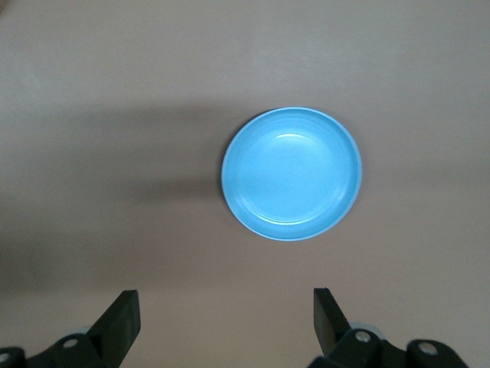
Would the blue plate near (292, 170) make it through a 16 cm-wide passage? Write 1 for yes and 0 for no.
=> 0
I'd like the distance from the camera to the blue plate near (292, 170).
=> 17.2 in
